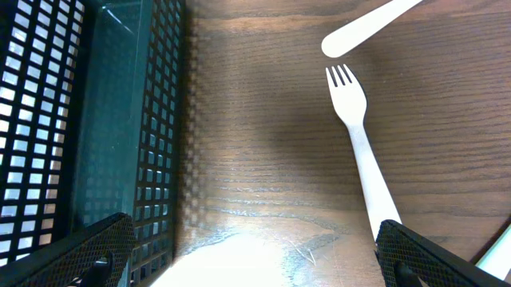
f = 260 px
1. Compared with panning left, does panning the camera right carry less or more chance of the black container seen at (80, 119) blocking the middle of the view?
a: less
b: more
a
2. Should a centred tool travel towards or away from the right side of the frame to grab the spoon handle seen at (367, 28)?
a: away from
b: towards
b
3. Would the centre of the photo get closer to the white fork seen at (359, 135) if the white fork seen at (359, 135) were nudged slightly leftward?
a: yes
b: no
a
